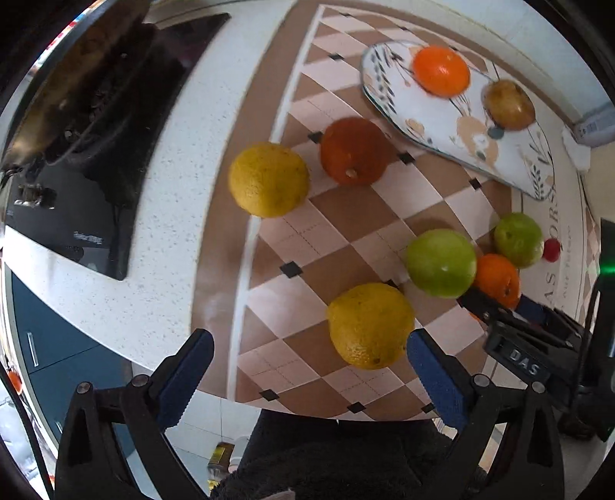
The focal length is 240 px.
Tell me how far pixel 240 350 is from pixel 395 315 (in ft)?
0.44

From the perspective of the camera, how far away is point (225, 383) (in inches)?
7.59

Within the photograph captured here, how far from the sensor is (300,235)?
0.19 meters

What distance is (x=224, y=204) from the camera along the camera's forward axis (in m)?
0.19

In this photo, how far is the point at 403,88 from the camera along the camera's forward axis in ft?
0.60

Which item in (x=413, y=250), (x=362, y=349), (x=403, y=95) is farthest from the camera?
(x=403, y=95)

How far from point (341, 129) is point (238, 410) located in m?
1.24

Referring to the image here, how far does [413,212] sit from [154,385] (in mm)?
215

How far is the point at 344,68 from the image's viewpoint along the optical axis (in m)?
0.19

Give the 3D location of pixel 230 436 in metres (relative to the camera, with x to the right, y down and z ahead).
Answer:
(-0.436, 0.969, 0.985)

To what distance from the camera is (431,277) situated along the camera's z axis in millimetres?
151

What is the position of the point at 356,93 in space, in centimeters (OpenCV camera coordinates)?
(4.8, -17.0, 19.1)

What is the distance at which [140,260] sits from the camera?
0.19 metres

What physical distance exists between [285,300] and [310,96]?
197mm

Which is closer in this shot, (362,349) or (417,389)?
(362,349)

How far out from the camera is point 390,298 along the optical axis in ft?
0.48

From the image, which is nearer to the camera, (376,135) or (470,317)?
(376,135)
